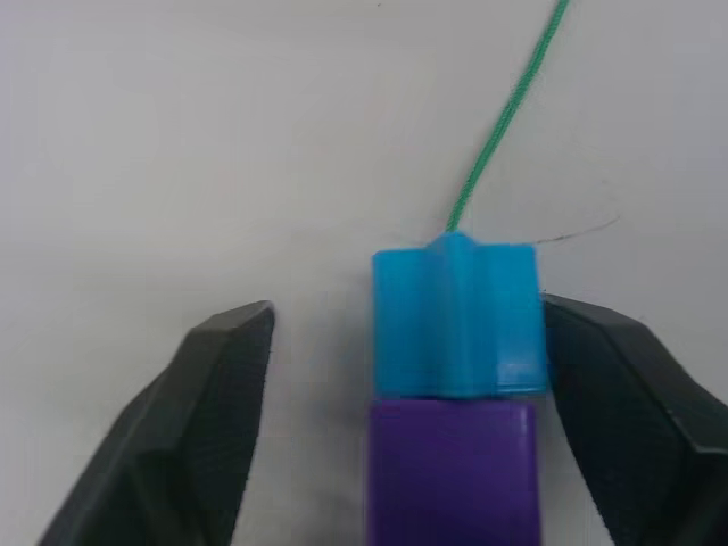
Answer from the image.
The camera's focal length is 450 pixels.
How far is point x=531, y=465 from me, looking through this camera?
2.8 in
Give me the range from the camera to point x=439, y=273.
3.2 in
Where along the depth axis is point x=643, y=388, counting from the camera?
2.5 in
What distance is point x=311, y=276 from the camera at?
4.4 in
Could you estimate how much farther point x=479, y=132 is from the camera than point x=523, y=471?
1.8 in
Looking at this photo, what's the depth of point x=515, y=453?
2.7 in
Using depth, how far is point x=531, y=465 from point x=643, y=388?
0.8 in
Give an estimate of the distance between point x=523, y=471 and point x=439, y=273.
1.4 in
